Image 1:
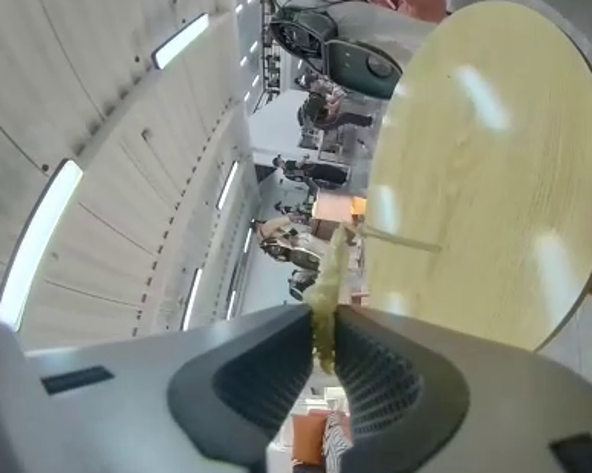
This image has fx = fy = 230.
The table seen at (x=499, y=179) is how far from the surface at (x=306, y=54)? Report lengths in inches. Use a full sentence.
The straight-line distance between the surface at (x=306, y=54) and the table seen at (x=499, y=179) is 50.6 inches.
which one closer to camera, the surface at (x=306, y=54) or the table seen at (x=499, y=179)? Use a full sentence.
Depth-wise, of the surface at (x=306, y=54) and the table seen at (x=499, y=179), the nearer is the table seen at (x=499, y=179).
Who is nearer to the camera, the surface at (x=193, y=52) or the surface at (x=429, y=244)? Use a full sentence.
The surface at (x=193, y=52) and the surface at (x=429, y=244) differ in depth, and the closer of them is the surface at (x=429, y=244).
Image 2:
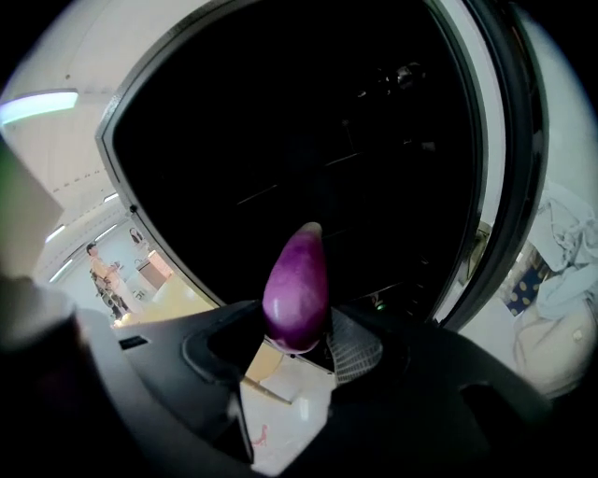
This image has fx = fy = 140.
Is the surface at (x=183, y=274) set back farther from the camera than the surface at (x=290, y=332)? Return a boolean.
true
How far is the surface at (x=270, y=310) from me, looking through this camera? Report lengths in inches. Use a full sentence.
The estimated depth of the surface at (x=270, y=310) from the camera is 3.3 inches.
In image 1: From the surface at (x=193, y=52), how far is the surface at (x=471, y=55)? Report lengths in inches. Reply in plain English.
Straight-line distance, the surface at (x=193, y=52) to the surface at (x=471, y=55): 145.5 inches.
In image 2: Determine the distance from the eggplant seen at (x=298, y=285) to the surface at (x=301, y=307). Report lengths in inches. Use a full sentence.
A string stretched from the eggplant seen at (x=298, y=285) to the surface at (x=301, y=307) would measure 0.6 inches.
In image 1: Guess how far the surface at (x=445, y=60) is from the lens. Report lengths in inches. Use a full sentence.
Relative to the camera, the surface at (x=445, y=60) sits at a depth of 9.6 inches.
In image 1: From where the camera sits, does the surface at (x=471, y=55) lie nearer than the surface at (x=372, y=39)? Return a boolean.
true
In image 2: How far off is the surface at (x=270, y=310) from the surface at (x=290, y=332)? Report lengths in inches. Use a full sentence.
The distance from the surface at (x=290, y=332) to the surface at (x=270, y=310) is 0.7 inches.
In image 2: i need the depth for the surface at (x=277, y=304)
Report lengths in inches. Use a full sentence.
Relative to the camera, the surface at (x=277, y=304) sits at a depth of 3.3 inches.
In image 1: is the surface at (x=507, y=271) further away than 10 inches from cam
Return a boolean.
false
